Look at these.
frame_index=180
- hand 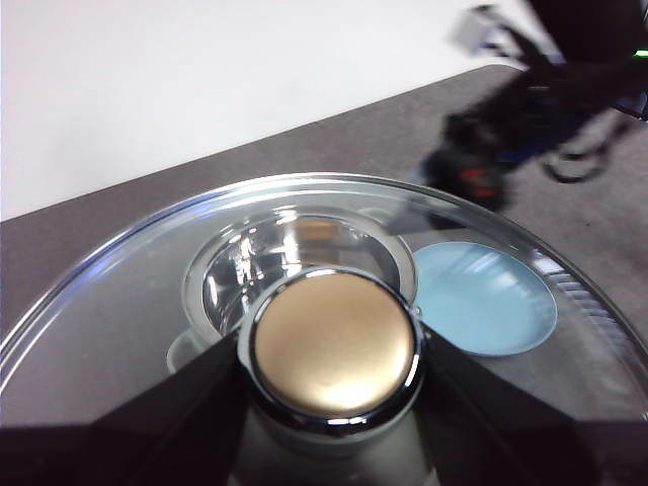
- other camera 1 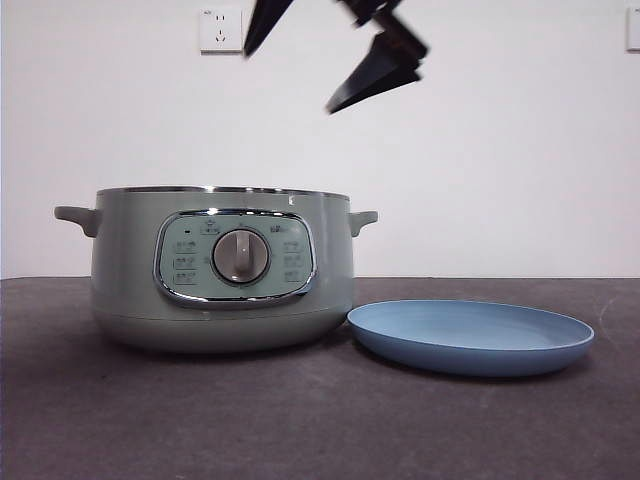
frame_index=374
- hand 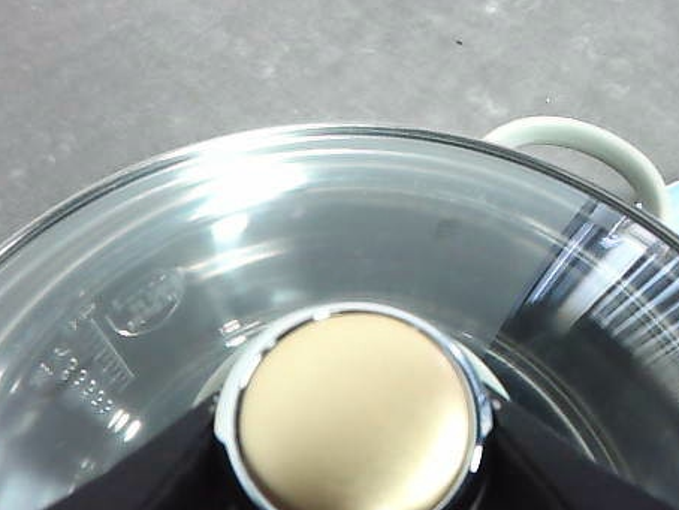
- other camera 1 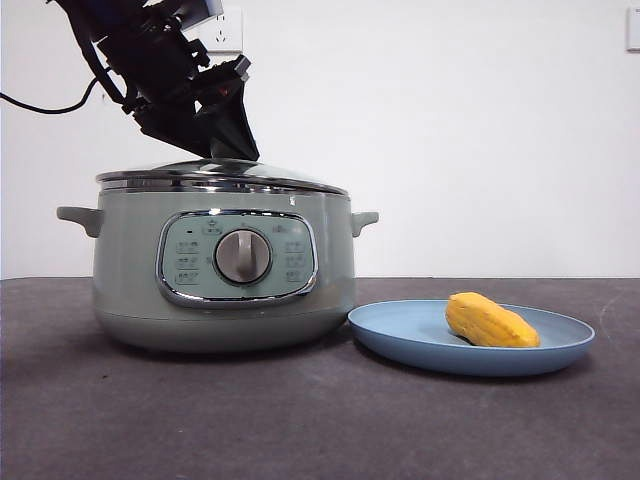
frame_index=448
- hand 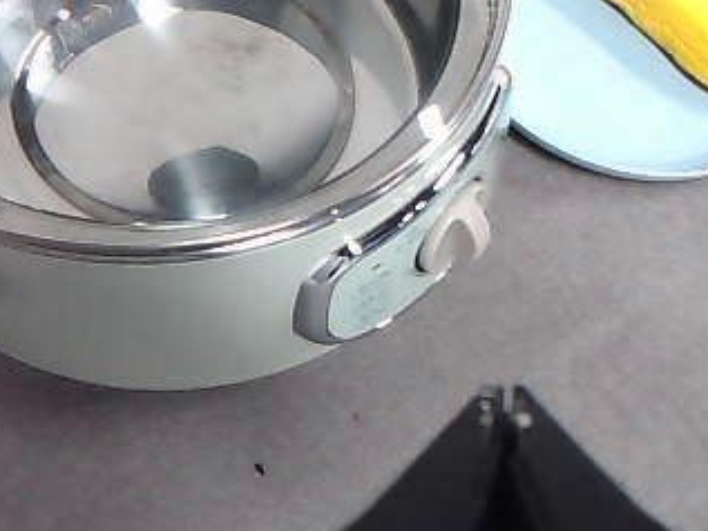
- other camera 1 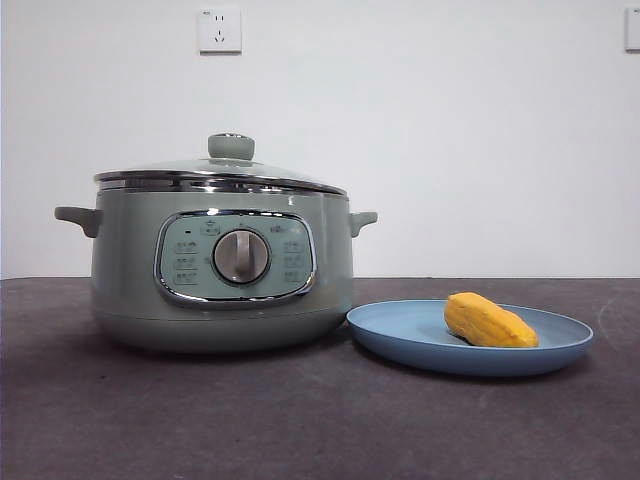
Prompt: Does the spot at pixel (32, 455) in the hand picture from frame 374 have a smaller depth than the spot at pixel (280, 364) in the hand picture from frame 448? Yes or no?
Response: Yes.

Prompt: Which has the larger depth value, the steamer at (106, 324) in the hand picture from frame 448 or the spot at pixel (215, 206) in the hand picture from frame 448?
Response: The spot at pixel (215, 206) in the hand picture from frame 448.

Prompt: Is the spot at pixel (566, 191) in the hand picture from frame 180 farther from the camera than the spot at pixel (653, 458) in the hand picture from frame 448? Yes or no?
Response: Yes.

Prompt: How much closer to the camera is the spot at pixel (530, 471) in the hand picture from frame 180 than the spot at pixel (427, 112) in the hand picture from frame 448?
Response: 26.6 centimeters.

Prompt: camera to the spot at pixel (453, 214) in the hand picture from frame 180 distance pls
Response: 19.3 centimeters.

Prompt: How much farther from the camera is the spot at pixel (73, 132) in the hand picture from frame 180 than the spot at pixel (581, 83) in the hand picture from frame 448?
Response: 23.3 centimeters.

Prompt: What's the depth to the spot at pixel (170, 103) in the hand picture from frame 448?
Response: 41.8 centimeters.

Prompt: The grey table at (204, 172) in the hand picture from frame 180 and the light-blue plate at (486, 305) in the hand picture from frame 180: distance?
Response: 54.5 centimeters.

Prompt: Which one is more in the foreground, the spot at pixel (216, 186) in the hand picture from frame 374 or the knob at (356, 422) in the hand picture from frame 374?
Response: The knob at (356, 422) in the hand picture from frame 374.

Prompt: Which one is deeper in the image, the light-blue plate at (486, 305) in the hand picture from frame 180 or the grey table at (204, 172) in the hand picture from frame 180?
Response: The grey table.

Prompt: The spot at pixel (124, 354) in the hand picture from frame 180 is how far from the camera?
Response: 16.2 centimeters.

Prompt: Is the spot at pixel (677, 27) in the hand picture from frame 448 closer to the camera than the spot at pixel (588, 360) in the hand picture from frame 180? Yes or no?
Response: No.

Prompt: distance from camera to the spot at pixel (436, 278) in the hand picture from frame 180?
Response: 53.6 centimeters.

